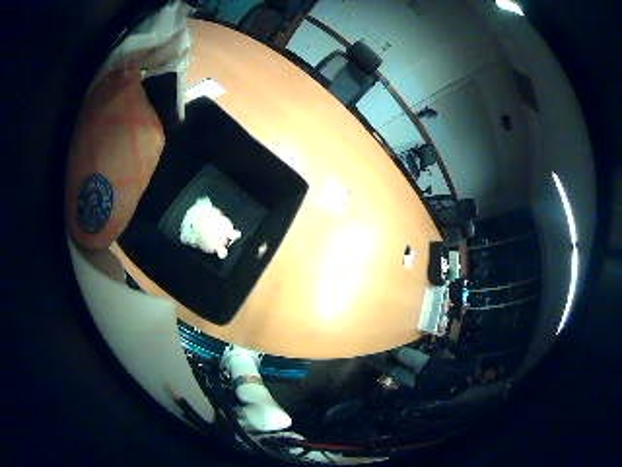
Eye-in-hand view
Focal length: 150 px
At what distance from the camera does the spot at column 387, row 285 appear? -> 744 millimeters.
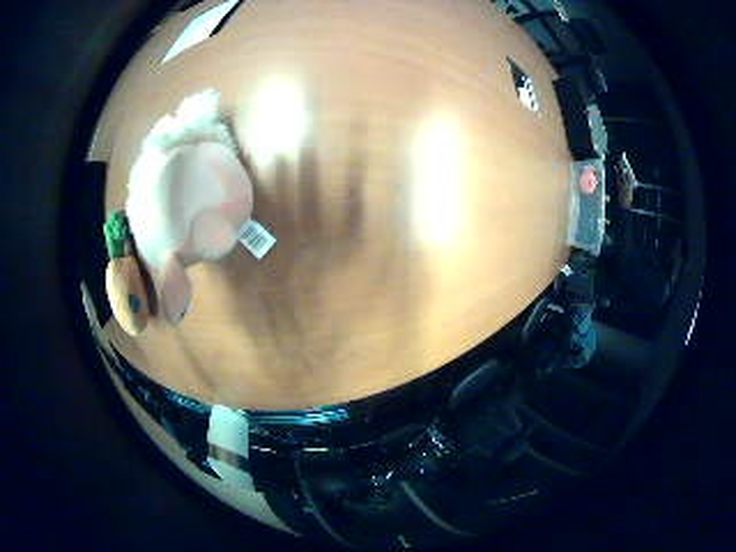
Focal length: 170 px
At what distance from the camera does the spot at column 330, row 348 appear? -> 202 millimeters.
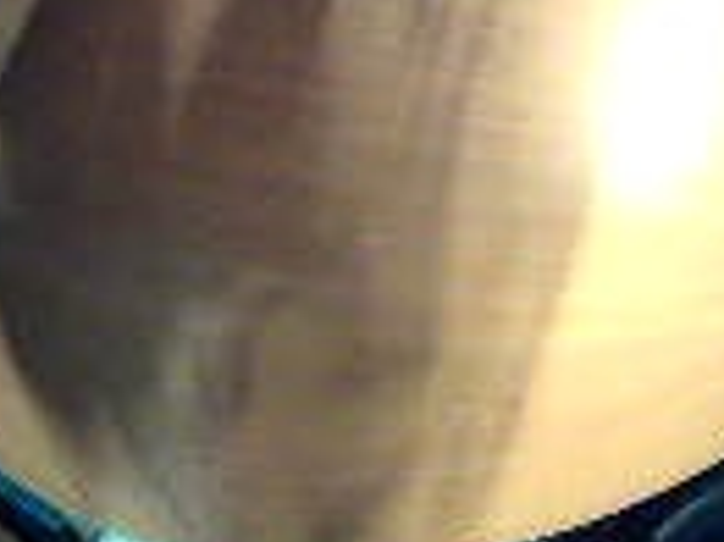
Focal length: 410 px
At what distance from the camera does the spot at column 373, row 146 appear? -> 110 millimeters.
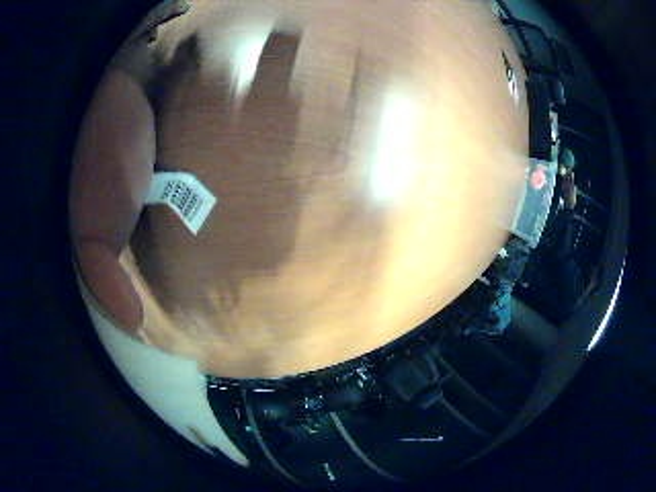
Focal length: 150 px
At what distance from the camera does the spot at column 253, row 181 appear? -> 77 millimeters.
